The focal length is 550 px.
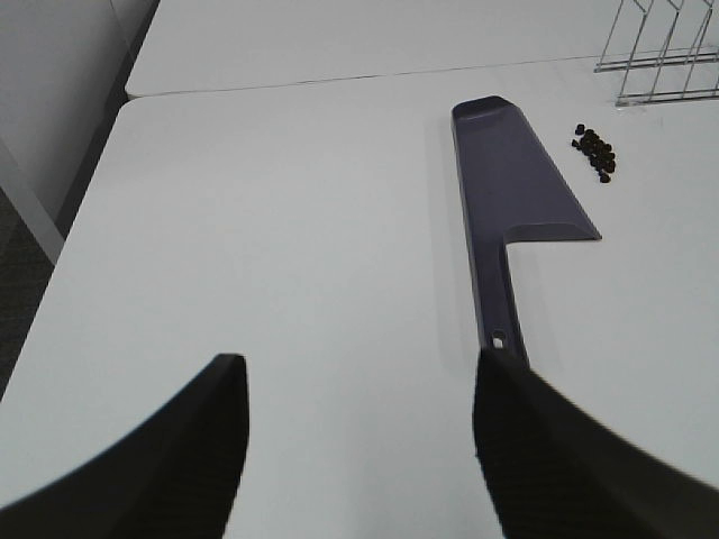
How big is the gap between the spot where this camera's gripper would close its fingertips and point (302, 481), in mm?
267

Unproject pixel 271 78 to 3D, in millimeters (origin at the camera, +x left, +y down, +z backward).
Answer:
(108, -209, -696)

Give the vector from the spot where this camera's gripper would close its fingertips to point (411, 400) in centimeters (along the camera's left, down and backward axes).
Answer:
(-3.8, 7.7, -26.9)

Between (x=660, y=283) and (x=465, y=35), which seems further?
(x=465, y=35)

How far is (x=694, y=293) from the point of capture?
43.9cm

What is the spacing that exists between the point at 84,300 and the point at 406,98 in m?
0.399

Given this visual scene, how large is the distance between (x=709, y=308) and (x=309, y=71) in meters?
0.505

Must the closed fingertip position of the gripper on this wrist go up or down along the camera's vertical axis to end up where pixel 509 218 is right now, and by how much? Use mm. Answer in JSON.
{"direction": "up", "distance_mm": 56}

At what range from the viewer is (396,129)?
0.606 meters

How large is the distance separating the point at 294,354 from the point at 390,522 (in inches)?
5.38

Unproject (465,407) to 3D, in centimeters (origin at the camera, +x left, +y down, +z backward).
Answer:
(-7.5, 11.2, -38.5)

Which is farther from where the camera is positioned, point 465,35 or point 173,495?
point 465,35

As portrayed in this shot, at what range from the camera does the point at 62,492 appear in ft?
0.230

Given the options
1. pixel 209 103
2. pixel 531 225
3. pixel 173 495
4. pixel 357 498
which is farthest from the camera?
pixel 209 103

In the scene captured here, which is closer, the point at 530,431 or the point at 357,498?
the point at 530,431

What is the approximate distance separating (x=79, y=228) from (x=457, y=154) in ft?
1.225

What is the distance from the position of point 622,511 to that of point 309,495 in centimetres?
31.9

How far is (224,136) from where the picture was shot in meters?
0.614

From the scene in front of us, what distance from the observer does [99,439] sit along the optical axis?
0.386 metres

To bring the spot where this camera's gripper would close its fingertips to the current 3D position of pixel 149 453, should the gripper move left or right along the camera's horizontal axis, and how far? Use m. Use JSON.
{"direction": "left", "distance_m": 0.029}

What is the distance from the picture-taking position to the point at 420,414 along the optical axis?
382 mm

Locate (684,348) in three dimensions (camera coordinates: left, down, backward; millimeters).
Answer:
(-238, 76, -407)

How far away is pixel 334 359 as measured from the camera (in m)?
0.415

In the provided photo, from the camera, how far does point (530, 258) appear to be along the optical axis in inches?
18.58

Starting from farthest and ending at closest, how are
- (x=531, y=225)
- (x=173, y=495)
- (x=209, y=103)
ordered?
1. (x=209, y=103)
2. (x=531, y=225)
3. (x=173, y=495)

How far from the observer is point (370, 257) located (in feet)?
1.579

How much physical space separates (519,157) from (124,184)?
0.400 meters
